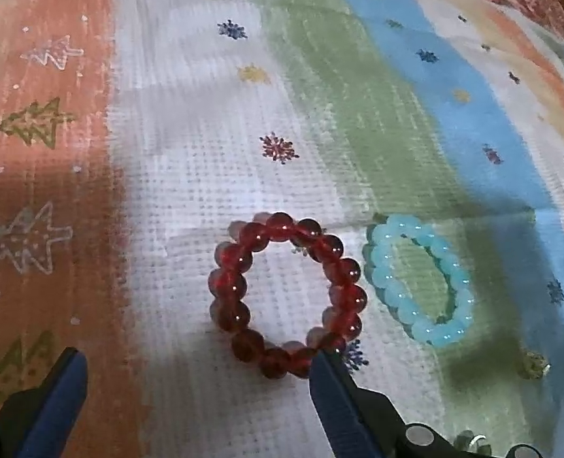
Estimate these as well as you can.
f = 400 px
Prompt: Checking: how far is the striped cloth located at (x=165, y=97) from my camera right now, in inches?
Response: 8.5

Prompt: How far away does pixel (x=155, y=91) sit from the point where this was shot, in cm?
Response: 21.6

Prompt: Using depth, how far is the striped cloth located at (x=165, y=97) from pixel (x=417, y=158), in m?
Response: 0.164

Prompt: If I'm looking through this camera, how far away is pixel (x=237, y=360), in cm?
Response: 15.4

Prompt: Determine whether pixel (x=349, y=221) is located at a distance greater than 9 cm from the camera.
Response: Yes.

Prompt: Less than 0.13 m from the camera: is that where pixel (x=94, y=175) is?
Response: No.

